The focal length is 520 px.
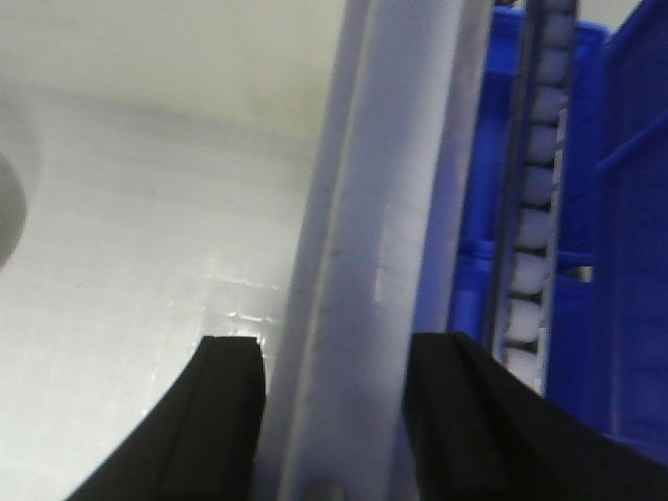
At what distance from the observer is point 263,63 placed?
0.25 metres

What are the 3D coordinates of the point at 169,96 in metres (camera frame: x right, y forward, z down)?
(-0.093, 0.293, -0.078)

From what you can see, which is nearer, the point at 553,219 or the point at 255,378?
the point at 255,378

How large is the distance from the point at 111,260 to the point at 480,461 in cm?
26.5

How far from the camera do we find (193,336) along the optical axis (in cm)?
29.2

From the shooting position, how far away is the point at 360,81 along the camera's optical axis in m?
0.14

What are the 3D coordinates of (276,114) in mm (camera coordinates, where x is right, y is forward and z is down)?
(-33, 293, -68)

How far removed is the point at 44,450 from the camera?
0.897 feet

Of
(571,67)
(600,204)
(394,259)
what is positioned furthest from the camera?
(571,67)

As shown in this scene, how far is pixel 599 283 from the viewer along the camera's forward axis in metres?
0.35

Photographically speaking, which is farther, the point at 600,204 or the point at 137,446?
the point at 600,204

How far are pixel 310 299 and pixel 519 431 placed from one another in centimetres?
5.6

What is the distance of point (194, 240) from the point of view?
30.1cm

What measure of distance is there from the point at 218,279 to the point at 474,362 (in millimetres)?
218

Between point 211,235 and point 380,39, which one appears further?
point 211,235

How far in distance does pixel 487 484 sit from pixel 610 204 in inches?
13.42

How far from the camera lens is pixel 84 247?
299mm

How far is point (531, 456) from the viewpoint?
7.3 cm

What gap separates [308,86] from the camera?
0.851 feet

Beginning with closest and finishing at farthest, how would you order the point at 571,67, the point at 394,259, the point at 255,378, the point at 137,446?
the point at 137,446
the point at 255,378
the point at 394,259
the point at 571,67

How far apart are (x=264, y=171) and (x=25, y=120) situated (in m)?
0.15

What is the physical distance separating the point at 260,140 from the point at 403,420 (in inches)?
9.20

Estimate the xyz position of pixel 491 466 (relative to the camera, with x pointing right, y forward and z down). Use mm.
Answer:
(24, 79, 35)
